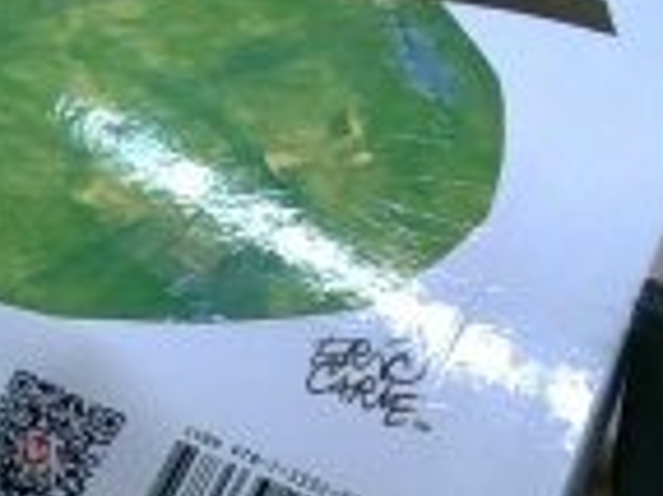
The distance between the lens and the surface at (419,303) is 9.3 centimetres.
Along the camera's viewing axis, the surface at (605,391) is 8.9 centimetres out.
In this image, the depth of the surface at (169,2) is roughly 11.9 centimetres.
The distance from the camera to the surface at (238,285) is 9.5 centimetres.
The surface at (540,197) lies at roughly 9.8 centimetres from the camera.
The distance from the surface at (419,303) to the surface at (169,2) is 5.1 centimetres.
